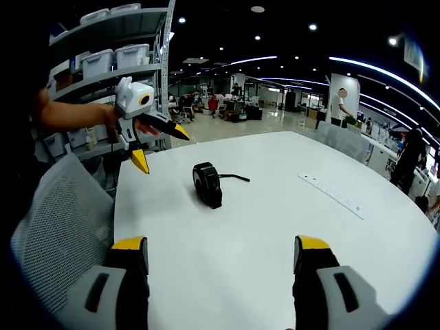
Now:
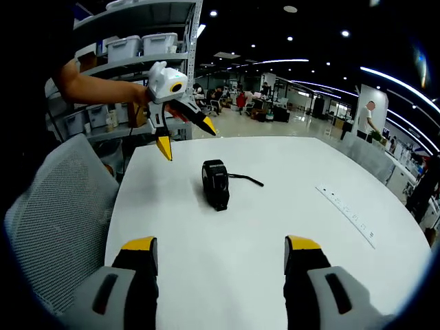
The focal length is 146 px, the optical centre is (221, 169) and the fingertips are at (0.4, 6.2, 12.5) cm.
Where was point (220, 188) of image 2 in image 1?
[213, 187]
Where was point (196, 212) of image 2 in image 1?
[192, 214]
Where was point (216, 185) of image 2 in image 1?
[210, 185]
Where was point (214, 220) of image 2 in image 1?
[209, 219]
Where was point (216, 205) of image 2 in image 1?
[211, 203]
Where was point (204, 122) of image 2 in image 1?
[178, 130]
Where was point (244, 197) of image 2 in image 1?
[235, 194]
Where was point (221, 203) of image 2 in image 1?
[216, 201]
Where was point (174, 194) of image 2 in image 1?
[169, 200]
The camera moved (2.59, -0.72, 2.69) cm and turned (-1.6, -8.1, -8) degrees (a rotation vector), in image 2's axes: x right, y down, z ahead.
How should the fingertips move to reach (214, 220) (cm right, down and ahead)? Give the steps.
Same point in image 1: (209, 219)
Lens distortion: small
With the camera's turn undone = (209, 219) rotated by (1.6, 8.1, 8) degrees = (223, 214)
Shift in x = 223 − 214 = 9 px, too small to triangulate
Estimated depth ≈ 28.9 cm
Right of the camera ≈ -1.6 cm
Down from the camera ≈ 10.5 cm
From the fingertips = (right, down, depth) − fingertips = (-1.6, 10.5, 28.9) − (0.4, 6.2, 12.5) = (-2.0, 4.3, 16.4) cm
Is that point where the fingertips would close? no
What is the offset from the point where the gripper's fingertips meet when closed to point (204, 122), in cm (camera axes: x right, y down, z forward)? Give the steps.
Same point in image 1: (178, 130)
Lens distortion: small
With the camera's turn undone = (178, 130) rotated by (1.6, 8.1, 8) degrees = (205, 123)
Shift in x = 205 − 204 = 1 px, too small to triangulate
Estimated depth ≈ 31.2 cm
Right of the camera ≈ -3.9 cm
Down from the camera ≈ -10.5 cm
From the fingertips = (right, down, depth) − fingertips = (-3.9, -10.5, 31.2) − (0.4, 6.2, 12.5) = (-4.3, -16.7, 18.7) cm
Is that point where the fingertips would close? no
